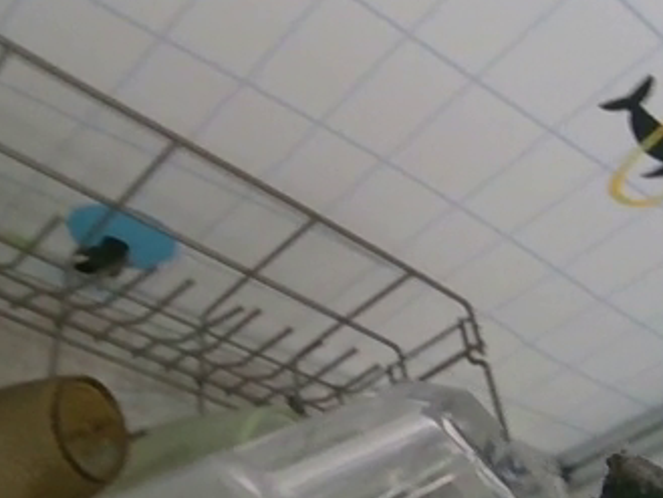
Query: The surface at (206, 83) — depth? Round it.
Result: 0.49 m
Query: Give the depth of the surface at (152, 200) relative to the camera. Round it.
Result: 0.56 m
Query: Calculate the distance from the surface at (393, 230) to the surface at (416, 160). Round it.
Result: 0.07 m
